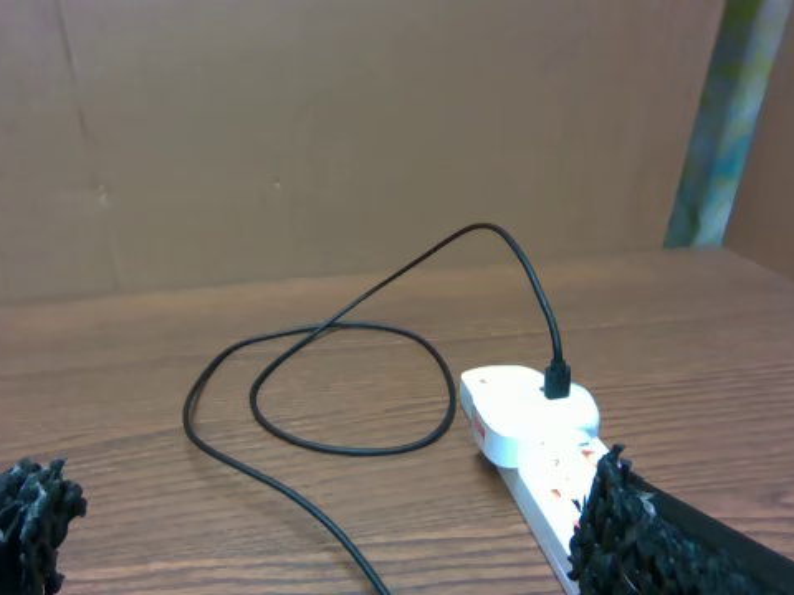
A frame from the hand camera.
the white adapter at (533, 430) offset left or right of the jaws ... Right 12 centimetres.
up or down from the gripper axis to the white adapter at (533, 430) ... Down.
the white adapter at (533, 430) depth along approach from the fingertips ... 17 centimetres.
